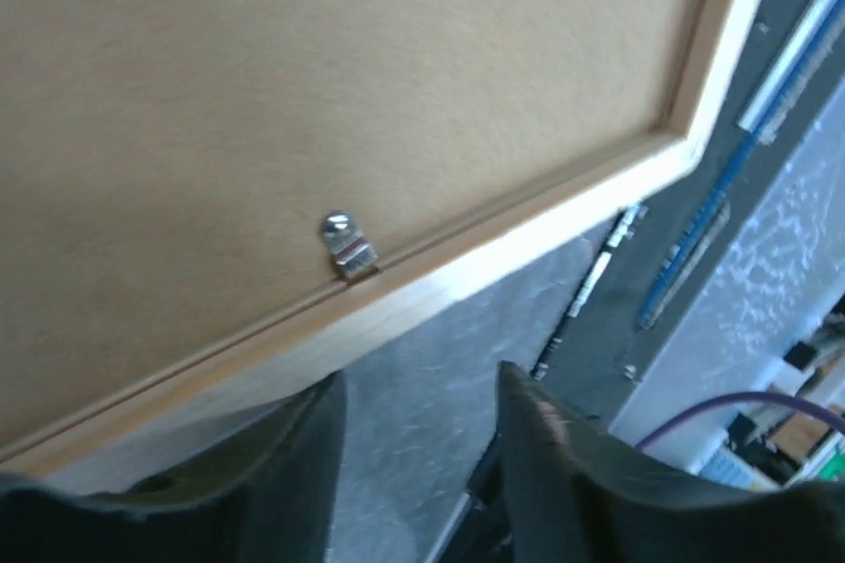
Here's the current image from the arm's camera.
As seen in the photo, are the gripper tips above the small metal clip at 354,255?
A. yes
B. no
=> B. no
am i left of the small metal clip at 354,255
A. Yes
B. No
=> B. No
